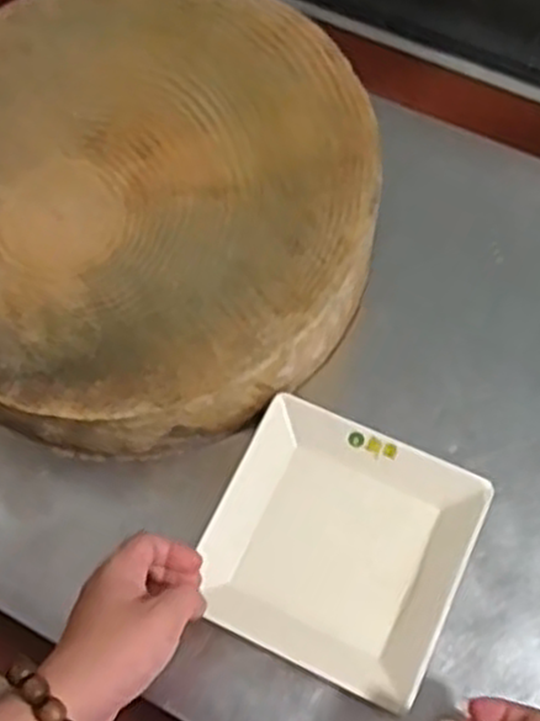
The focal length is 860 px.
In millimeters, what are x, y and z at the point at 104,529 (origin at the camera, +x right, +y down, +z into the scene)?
(-137, 140, 705)

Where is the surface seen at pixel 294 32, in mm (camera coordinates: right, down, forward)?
(20, -280, 740)

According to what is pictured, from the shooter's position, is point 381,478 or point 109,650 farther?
point 381,478

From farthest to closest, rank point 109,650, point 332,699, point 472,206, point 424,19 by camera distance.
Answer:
point 424,19 > point 472,206 > point 332,699 > point 109,650

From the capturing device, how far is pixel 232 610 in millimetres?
649

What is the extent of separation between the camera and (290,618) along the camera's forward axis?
65.2 centimetres

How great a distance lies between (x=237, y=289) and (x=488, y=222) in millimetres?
284

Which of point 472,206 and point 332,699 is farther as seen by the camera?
point 472,206

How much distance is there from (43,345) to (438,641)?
0.369 metres

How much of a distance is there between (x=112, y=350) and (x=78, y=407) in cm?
5.0

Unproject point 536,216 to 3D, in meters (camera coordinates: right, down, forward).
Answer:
(0.245, -0.132, 0.802)

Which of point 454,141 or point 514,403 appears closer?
point 514,403

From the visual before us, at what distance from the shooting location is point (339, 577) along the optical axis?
0.663m

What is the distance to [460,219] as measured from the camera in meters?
0.812

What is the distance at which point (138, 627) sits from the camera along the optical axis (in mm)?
512

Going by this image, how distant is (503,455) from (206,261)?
0.292 m

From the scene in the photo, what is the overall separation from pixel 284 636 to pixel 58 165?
0.416m

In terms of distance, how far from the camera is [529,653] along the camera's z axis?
646 millimetres

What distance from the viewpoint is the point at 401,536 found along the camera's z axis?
26.43 inches

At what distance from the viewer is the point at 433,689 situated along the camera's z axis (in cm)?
63.3

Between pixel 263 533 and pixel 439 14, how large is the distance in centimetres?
157.9

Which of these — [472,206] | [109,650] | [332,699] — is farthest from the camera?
[472,206]

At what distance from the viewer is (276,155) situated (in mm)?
700
